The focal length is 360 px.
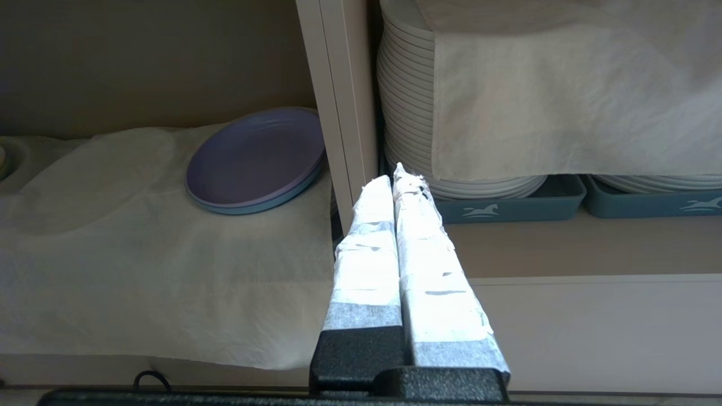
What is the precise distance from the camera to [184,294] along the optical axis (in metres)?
0.443

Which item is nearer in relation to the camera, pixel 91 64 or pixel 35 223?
pixel 35 223

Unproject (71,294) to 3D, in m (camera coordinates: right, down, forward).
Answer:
(-0.371, 0.113, 0.458)

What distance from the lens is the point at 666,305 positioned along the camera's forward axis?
39.8cm

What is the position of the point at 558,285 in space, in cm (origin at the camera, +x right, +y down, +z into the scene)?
(20.9, 8.4, 38.4)

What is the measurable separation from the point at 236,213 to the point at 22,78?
54.9cm

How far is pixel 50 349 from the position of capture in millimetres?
510

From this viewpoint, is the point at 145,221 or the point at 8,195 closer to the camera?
the point at 145,221

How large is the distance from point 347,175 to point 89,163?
47.4 cm

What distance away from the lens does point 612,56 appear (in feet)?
1.006

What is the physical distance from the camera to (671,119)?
320 mm

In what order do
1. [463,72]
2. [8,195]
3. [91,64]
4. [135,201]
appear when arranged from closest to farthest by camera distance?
[463,72]
[135,201]
[8,195]
[91,64]

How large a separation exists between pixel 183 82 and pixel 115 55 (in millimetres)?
107

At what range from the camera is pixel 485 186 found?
0.404m

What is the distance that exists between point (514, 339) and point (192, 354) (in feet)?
1.416

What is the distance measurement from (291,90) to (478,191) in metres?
0.360

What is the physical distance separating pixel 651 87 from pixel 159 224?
528 millimetres

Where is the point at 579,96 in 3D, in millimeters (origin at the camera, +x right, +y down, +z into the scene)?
(194, -99, 322)

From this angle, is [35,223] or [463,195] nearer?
[463,195]

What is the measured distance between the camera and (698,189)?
39.0 cm

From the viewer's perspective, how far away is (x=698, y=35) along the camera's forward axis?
302 mm

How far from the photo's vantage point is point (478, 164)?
1.237 ft

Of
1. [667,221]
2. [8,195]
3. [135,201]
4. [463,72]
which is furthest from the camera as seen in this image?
[8,195]
